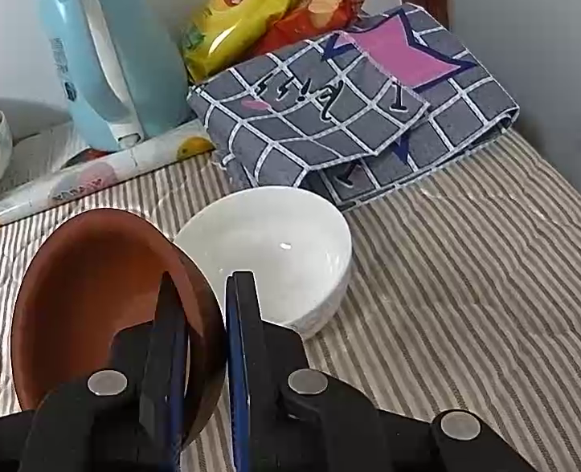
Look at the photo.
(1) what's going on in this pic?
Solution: A black gripper has its jaws around the edge of a brown bowl next to a white bowl, with a folded checked cloth, a light blue jug-like container and colourful packets behind.
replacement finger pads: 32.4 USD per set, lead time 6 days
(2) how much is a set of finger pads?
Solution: A set of finger pads costs 32.4 USD.
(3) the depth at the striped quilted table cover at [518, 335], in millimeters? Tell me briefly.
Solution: It's roughly 307 mm from the lens.
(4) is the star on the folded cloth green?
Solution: No, it's pink.
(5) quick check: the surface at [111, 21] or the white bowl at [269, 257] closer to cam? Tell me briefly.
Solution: The white bowl at [269, 257], I think.
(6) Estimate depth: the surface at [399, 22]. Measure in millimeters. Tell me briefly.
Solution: It's about 472 mm away.
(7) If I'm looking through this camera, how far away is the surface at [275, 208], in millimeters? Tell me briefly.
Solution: Depth: 358 mm.
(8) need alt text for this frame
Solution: Black gripper jaws at the rim of a brown bowl, with a white bowl beside it on a striped cloth.
